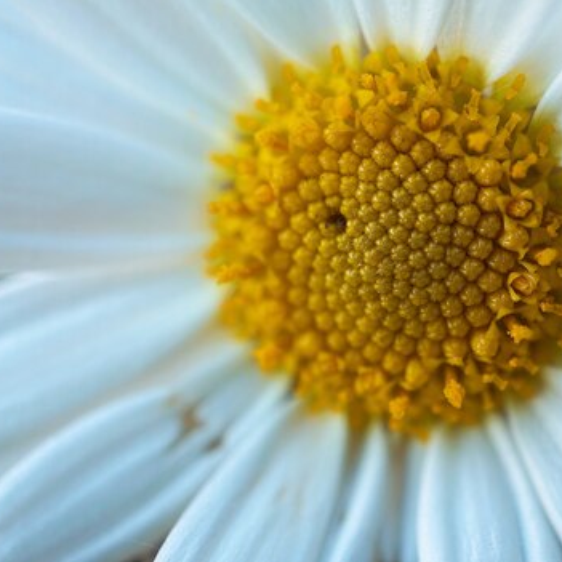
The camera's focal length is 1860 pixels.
how far the golden yellow disc at x=397, y=237 from the point at x=178, y=285
(in mm)
Answer:
12 mm
Checking: how far is the point at x=468, y=298 from my camera right now?
[A] 120 mm
[B] 70 mm
Answer:
B
Next, the distance between the point at x=468, y=298 and the point at x=172, y=228. (in mm)
Answer:
14 mm
